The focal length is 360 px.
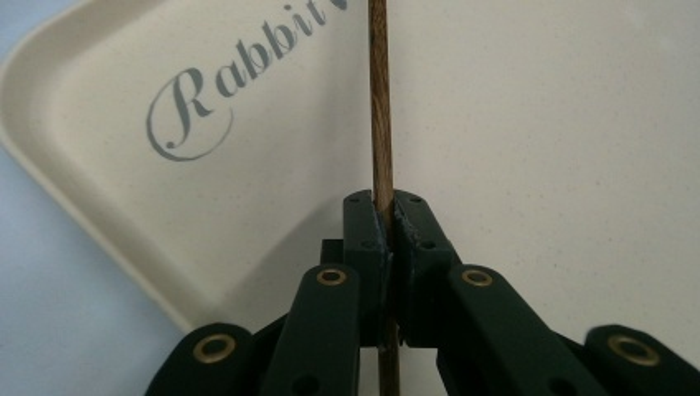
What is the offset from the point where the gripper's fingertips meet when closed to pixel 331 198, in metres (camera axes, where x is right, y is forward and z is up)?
(-0.017, 0.008, 0.006)

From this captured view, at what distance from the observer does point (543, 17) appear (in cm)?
15.9

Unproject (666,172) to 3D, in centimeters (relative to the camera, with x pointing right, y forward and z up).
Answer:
(12.3, 13.8, 1.0)

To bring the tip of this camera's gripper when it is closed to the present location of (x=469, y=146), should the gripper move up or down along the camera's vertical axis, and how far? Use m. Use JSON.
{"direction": "up", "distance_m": 0.026}

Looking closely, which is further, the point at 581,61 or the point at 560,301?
the point at 581,61

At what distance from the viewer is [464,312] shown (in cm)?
6.1

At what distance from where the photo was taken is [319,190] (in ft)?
0.398

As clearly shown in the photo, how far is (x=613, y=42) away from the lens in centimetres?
15.8

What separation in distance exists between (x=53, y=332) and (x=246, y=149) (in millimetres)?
77

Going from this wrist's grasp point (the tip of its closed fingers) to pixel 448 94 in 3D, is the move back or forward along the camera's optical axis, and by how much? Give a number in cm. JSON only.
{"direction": "forward", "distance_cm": 2.7}

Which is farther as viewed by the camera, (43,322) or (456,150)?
(456,150)

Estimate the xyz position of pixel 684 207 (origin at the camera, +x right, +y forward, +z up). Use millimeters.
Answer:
(126, 133, -4)

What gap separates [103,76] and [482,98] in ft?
0.466

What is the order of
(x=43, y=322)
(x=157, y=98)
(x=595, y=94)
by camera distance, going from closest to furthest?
(x=43, y=322), (x=157, y=98), (x=595, y=94)

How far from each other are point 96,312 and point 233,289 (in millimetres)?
39

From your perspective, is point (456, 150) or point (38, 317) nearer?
point (38, 317)

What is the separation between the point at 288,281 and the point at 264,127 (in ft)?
0.179

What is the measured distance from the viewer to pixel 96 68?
128 millimetres

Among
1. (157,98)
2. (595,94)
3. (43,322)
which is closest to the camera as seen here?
(43,322)

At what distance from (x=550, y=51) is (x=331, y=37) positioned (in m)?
0.094

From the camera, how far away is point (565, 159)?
0.135 meters

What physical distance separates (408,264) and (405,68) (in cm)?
9.3

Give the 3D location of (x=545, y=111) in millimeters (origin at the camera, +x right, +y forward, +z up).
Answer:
(79, 142, 34)

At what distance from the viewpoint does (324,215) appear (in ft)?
0.388

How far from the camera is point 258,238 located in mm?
114

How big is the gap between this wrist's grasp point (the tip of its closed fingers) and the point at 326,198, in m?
0.021

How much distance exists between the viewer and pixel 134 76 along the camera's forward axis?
0.422 ft
